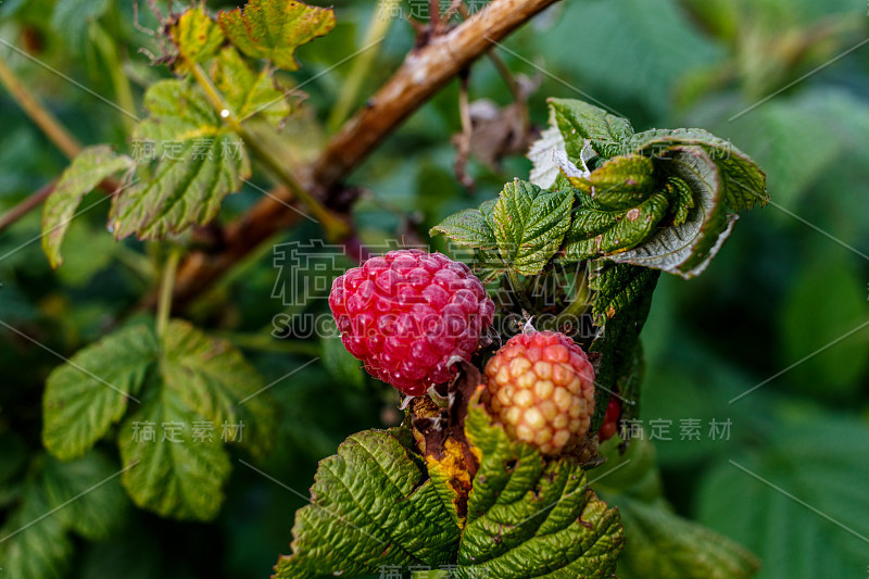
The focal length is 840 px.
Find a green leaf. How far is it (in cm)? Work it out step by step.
Position in the image: (533, 513)
Edge pixels: (466, 430), (609, 576)
Size in the image = sqrt((609 - 466)**2 + (576 - 430)**2) = 204 px
Actual size ~ 2.4 cm
Distance from the camera = focal length * actual size / size in the image = 840 * 2.4 / 204 = 9.9 cm
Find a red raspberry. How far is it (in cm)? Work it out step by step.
Position in the image: (410, 316)
Edge pixels: (334, 312), (490, 321)
Size in the image = sqrt((490 - 334)**2 + (321 - 312)**2) = 156 px
Actual size ~ 2.0 cm
Distance from the camera = focal length * actual size / size in the image = 840 * 2.0 / 156 = 10.8 cm
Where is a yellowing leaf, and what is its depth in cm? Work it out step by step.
Position in the image: (179, 165)
Edge pixels: (153, 238), (204, 96)
Size in the image = sqrt((204 - 153)**2 + (238 - 96)**2) = 151 px
Actual size ~ 2.4 cm
Distance from the camera = focal length * actual size / size in the image = 840 * 2.4 / 151 = 13.4 cm
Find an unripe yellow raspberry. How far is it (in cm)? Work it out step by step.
Position in the image: (541, 391)
Edge pixels: (515, 336), (569, 450)
Size in the image = sqrt((569 - 515)**2 + (450 - 336)**2) = 126 px
Actual size ~ 1.4 cm
Distance from the camera = focal length * actual size / size in the image = 840 * 1.4 / 126 = 9.3 cm
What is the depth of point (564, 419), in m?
0.09
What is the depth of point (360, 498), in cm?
10.4
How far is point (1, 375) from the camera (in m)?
0.17
